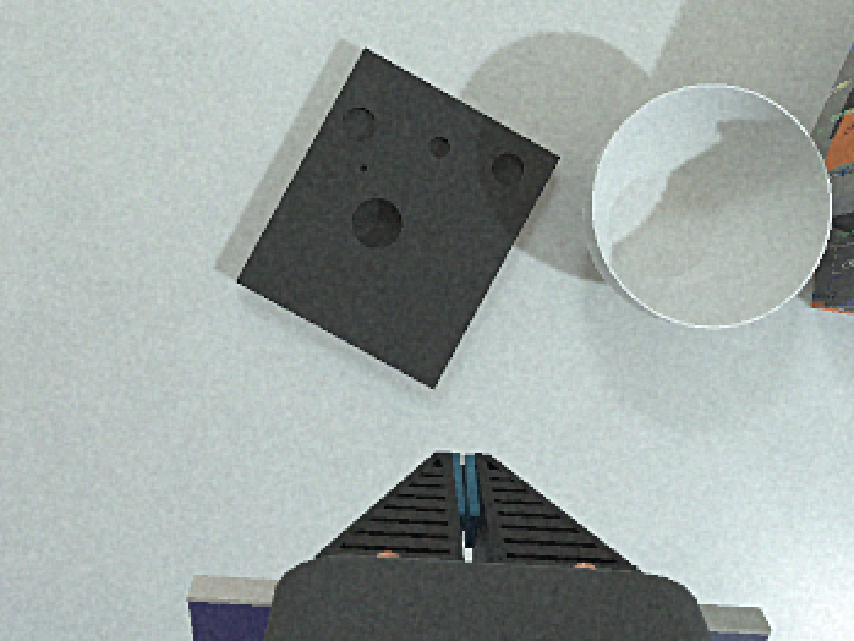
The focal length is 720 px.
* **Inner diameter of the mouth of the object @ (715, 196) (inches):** 4.9 inches
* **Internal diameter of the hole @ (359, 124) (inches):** 0.8 inches
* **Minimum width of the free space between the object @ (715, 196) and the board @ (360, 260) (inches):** 1.0 inches
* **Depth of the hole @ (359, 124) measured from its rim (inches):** 0.2 inches
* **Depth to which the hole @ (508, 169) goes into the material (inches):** 0.3 inches
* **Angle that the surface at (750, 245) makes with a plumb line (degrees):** 36 deg
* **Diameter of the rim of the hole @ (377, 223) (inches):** 1.2 inches
